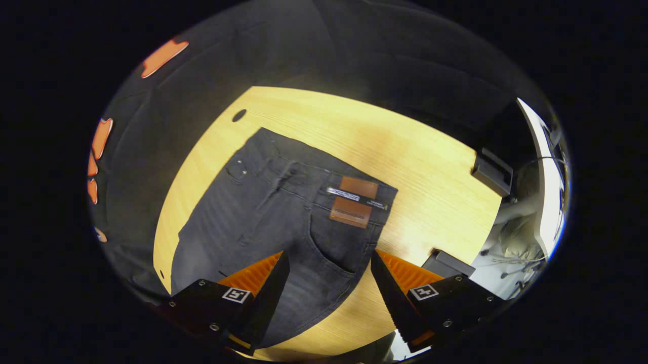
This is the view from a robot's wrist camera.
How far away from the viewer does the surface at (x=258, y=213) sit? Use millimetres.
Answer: 244
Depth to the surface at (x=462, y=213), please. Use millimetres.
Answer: 173
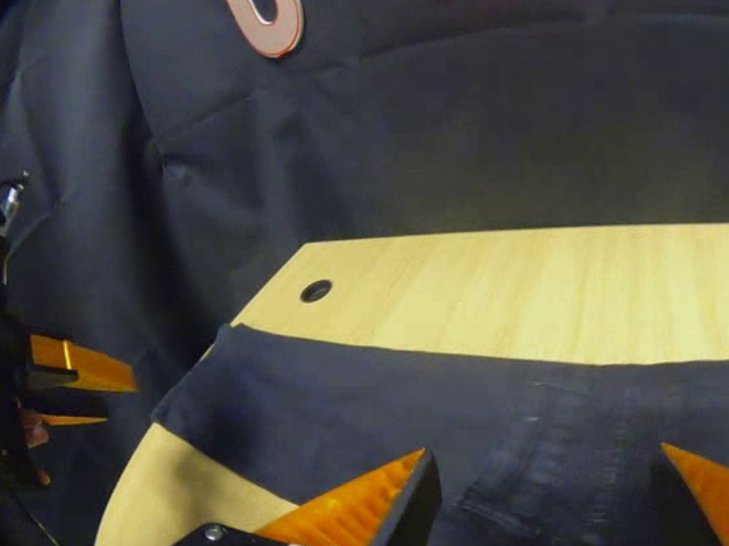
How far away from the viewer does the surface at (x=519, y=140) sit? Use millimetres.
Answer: 492
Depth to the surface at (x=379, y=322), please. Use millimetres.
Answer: 524
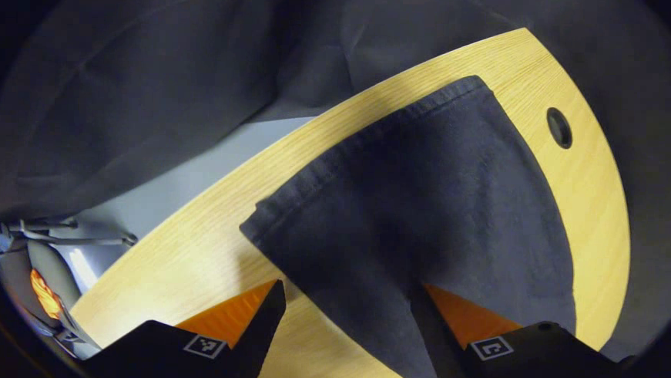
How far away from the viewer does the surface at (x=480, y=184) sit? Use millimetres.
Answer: 160
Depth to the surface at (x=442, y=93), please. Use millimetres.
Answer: 162
